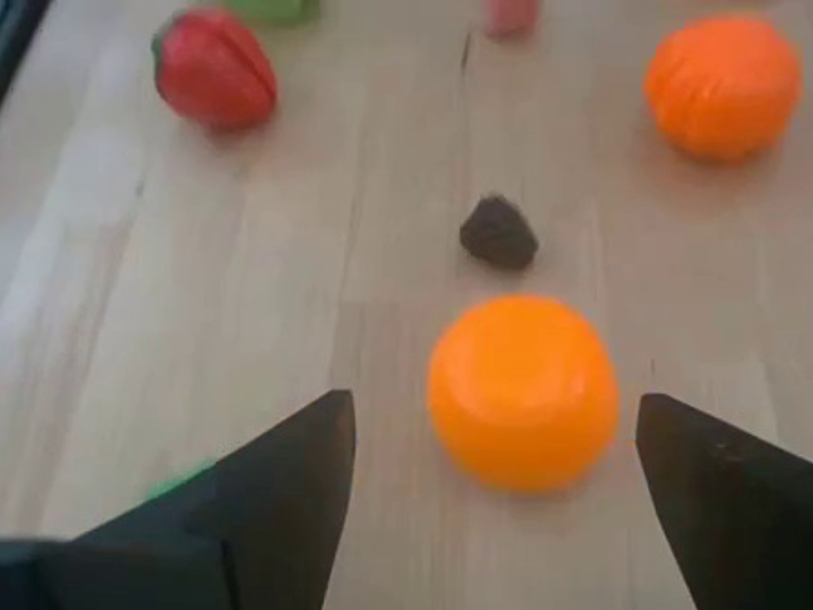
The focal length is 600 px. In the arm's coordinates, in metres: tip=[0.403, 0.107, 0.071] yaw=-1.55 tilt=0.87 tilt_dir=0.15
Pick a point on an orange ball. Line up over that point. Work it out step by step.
Orange ball: pixel (522, 392)
Where the gripper would land: (519, 485)
Gap right in the image ~ 0.002 m
Gap up in the image ~ 0.019 m
Image right, in the arm's axes = (cos(yaw), sin(yaw)) = (cos(-1.55), sin(-1.55)) = (0.021, -1.000)
Image up, in the arm's axes = (-sin(yaw), cos(yaw)) = (1.000, 0.021)
Move = gap right * image right + gap up * image up = 0.002 * (0.021, -1.000) + 0.019 * (1.000, 0.021) = (0.019, -0.002) m
Goal = tip + move = (0.403, 0.107) + (0.019, -0.002) = (0.422, 0.105) m
Distance to move = sqrt(0.019**2 + (-0.002)**2) = 0.019 m
Lined up to begin with (within 0.02 m)? 0.019 < 0.02, so yes
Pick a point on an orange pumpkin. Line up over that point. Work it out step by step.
Orange pumpkin: pixel (722, 83)
Where the gripper would land: (519, 485)
Gap right in the image ~ 0.075 m
Gap up in the image ~ 0.127 m
Image right, in the arm's axes = (cos(yaw), sin(yaw)) = (cos(-1.55), sin(-1.55)) = (0.021, -1.000)
Image up, in the arm's axes = (-sin(yaw), cos(yaw)) = (1.000, 0.021)
Move = gap right * image right + gap up * image up = 0.075 * (0.021, -1.000) + 0.127 * (1.000, 0.021) = (0.129, -0.072) m
Goal = tip + move = (0.403, 0.107) + (0.129, -0.072) = (0.532, 0.035) m
Distance to move = sqrt(0.129**2 + (-0.072)**2) = 0.148 m
Lined up to begin with (within 0.02 m)? 0.148 >= 0.02, so no
